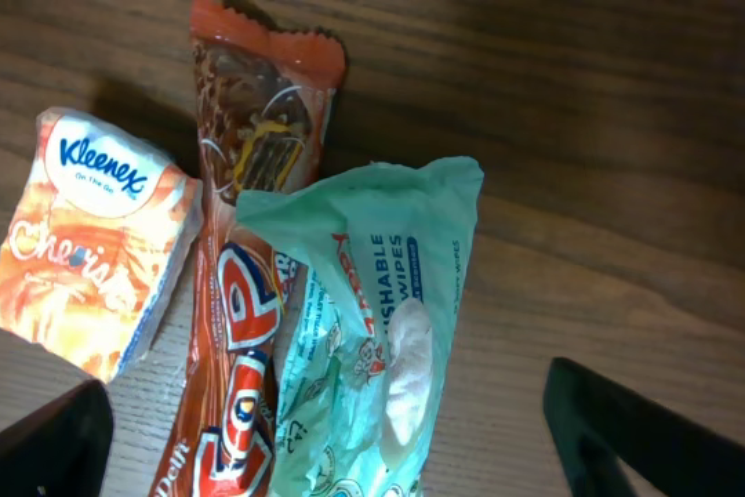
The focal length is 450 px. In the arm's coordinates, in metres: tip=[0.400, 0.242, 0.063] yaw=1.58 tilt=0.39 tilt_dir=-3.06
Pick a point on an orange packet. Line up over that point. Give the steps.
Orange packet: pixel (105, 222)
Going straight down, the gripper lands at: (320, 349)
Offset right in the image ≈ -0.064 m
Offset up in the image ≈ 0.041 m
Image right, in the arm's axes = (cos(yaw), sin(yaw)) = (cos(1.58), sin(1.58)) = (-0.009, 1.000)
Image up, in the arm's axes = (-sin(yaw), cos(yaw)) = (-1.000, -0.009)
Move = offset right · image right + offset up · image up = -0.064 · (-0.009, 1.000) + 0.041 · (-1.000, -0.009) = (-0.040, -0.064) m
Target = tip + move = (0.400, 0.242) + (-0.040, -0.064) = (0.360, 0.178) m
Length of the move = √((-0.040)² + (-0.064)²) = 0.075 m
Lined up before moving (within 0.02 m)? 0.075 ≥ 0.02, so no
